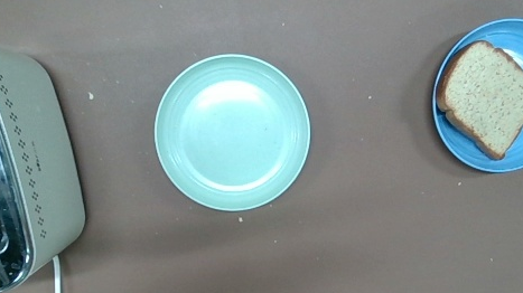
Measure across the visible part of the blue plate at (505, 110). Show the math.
Real span ≈ 19.8 cm
Endpoints: (505, 19), (505, 171)
Span in pixels = 171 − 19 = 152 px
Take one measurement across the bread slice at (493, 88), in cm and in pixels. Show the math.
Real span ≈ 11.1 cm
Endpoints: (460, 129), (516, 61)
Span in pixels = √((516 − 460)² + (129 − 61)²) = 88 px
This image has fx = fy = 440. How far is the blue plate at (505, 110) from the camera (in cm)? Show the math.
Depth = focal length × real span ÷ span in pixels = 440 × 19.8 ÷ 152 = 57.3 cm
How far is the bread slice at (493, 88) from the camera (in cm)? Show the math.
Depth = focal length × real span ÷ span in pixels = 440 × 11.1 ÷ 88 = 55.5 cm
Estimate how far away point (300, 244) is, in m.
0.613
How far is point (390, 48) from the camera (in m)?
0.569
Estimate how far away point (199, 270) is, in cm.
61.1
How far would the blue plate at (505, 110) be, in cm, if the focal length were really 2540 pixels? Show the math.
Depth = focal length × real span ÷ span in pixels = 2540 × 19.8 ÷ 152 = 330.9 cm
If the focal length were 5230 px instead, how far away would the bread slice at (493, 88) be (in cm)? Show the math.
Depth = focal length × real span ÷ span in pixels = 5230 × 11.1 ÷ 88 = 659.7 cm
